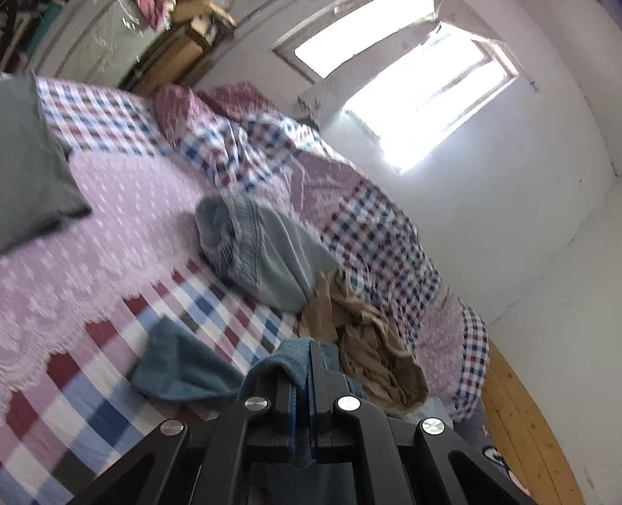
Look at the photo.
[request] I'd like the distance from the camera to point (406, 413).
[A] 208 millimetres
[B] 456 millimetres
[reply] B
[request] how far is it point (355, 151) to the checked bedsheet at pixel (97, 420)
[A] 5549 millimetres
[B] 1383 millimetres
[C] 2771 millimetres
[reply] B
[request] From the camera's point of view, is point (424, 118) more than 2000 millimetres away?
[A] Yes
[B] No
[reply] B
